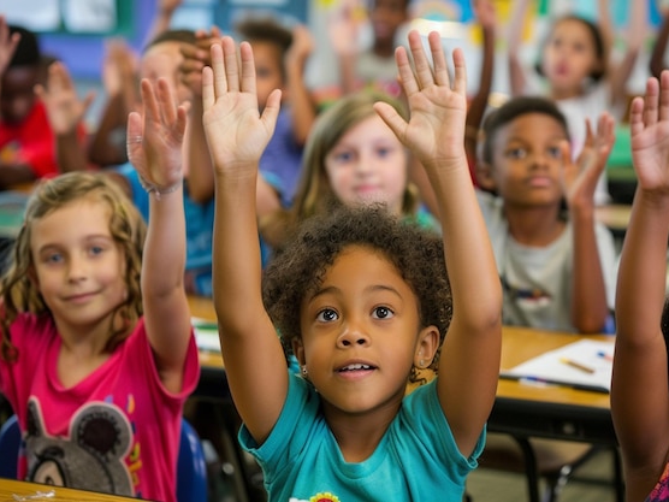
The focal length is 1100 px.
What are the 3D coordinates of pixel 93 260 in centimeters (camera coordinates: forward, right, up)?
(206, -45, -2)

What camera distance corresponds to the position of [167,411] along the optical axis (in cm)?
200

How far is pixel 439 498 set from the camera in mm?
1478

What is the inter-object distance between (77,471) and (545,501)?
1162 millimetres

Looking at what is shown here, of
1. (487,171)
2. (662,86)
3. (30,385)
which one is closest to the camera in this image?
(662,86)

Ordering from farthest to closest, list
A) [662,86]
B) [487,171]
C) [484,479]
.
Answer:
1. [484,479]
2. [487,171]
3. [662,86]

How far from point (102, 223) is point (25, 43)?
10.7 feet

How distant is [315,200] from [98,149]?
2692 millimetres

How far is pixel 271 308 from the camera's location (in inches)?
65.7

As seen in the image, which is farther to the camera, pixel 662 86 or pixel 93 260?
pixel 93 260

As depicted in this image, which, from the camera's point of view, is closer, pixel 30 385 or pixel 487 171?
pixel 30 385

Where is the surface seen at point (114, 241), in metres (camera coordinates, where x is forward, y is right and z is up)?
(2.08, -0.41, 0.02)

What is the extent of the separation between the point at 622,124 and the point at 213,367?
4214 mm

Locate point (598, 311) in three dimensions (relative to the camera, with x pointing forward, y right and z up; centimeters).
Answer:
(263, 63, -14)

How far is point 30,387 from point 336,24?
489 centimetres

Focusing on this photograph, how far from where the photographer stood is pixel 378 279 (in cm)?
154

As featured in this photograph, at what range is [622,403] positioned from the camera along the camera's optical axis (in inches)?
59.7

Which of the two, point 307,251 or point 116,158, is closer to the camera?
point 307,251

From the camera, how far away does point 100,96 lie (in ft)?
27.0

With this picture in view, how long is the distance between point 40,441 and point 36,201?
456mm

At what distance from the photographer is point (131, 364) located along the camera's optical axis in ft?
6.63

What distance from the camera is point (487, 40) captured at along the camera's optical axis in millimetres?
4221

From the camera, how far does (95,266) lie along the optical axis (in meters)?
2.05
